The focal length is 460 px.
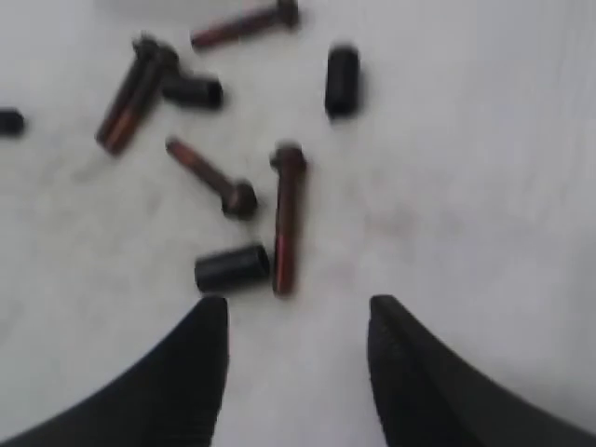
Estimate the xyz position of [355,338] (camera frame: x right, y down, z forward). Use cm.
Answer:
(2.6, 6.2, 20.9)

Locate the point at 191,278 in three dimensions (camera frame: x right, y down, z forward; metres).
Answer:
(-0.057, 0.040, 0.244)

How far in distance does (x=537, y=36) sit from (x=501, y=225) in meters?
0.11

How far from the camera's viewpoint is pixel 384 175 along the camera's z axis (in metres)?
0.24

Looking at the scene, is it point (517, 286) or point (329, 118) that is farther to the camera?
point (329, 118)

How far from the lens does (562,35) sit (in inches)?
9.49

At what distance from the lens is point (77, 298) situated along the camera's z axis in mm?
258

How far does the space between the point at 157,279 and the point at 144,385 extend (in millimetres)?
180

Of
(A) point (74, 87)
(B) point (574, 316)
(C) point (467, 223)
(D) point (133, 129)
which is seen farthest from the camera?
(A) point (74, 87)

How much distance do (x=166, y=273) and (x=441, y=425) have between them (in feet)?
0.66

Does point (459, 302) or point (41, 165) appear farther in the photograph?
point (41, 165)

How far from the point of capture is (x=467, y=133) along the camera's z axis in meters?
0.23

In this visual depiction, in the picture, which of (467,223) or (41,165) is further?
(41,165)

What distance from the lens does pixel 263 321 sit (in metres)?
0.22

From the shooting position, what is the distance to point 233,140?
0.27 m

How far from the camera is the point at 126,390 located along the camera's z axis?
0.07m

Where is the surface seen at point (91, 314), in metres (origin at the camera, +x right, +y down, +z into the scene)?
(-0.112, 0.060, 0.251)

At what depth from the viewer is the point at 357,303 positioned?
0.22 m

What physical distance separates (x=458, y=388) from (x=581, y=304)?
14.6cm

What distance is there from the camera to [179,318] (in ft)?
0.78

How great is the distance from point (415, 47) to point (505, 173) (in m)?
0.09

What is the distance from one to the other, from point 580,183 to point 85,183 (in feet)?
0.90

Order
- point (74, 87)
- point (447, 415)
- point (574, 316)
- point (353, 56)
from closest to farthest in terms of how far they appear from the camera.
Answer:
point (447, 415)
point (574, 316)
point (353, 56)
point (74, 87)
